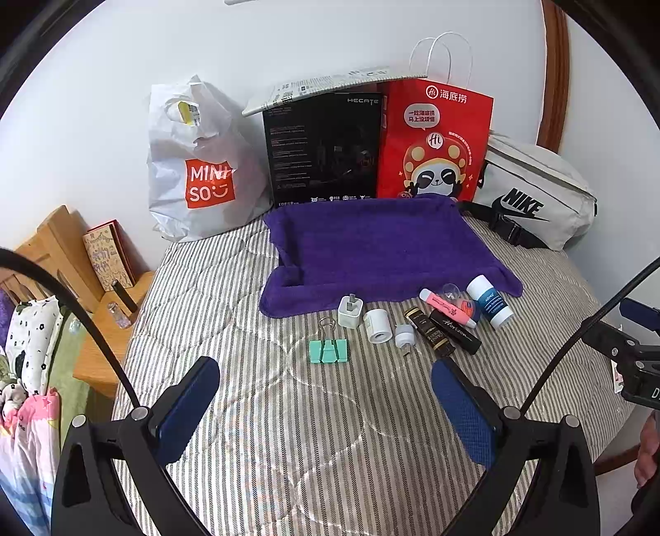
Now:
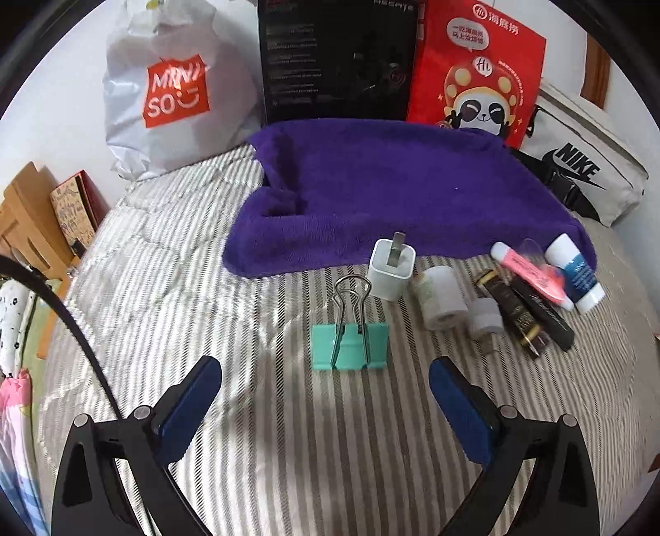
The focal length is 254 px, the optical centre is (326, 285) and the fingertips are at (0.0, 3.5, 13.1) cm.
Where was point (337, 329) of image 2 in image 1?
[321, 342]
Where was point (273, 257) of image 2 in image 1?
[288, 307]
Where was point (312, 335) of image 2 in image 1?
[310, 346]
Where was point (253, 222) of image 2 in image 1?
[276, 290]
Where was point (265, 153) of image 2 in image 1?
[276, 237]
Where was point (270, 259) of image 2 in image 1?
[286, 309]
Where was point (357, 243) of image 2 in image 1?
[333, 299]
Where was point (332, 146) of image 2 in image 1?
[322, 225]
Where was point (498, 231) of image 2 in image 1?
[436, 277]
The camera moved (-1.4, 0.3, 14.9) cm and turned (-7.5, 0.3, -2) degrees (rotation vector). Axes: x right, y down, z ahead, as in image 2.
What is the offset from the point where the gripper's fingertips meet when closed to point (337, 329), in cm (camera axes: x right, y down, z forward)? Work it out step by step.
Same point in image 1: (321, 342)
Lens distortion: small
Without the rotation = (321, 342) rotated by (7.5, -0.3, 2) degrees = (318, 308)
Shift in y = 308 − 329 = -21 px
Pixels from centre = 308 − 285 = 23 px
Depth = (focal length × move down − pixels from centre × move ahead) ÷ shift = (254 × 0.3 − 23 × 14.9) ÷ (-21) = (76.2 − 342.7) ÷ (-21) = -266.5 ÷ (-21) = 12.7 cm
Right of the camera = (x − centre x) × depth ÷ focal length = (337 − 326) × 12.7 ÷ 254 = 0.5 cm
Down from the camera = (y − centre y) × depth ÷ focal length = (329 − 285) × 12.7 ÷ 254 = 2.2 cm
From the fingertips = (right, down, depth) − fingertips = (0.5, 2.2, 12.7) − (0.0, 3.5, 13.1) = (0.5, -1.3, -0.4) cm
Between the fingers? maybe
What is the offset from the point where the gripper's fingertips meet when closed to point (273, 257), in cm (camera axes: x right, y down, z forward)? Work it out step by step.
Same point in image 1: (288, 307)
Lens distortion: too large to triangulate
Estimated depth ≈ 16.7 cm
Right of the camera = (x − centre x) × depth ÷ focal length = (273 − 326) × 16.7 ÷ 254 = -3.5 cm
Down from the camera = (y − centre y) × depth ÷ focal length = (257 − 285) × 16.7 ÷ 254 = -1.8 cm
From the fingertips = (right, down, depth) − fingertips = (-3.5, -1.8, 16.7) − (0.0, 3.5, 13.1) = (-3.5, -5.3, 3.6) cm
Between the fingers? no
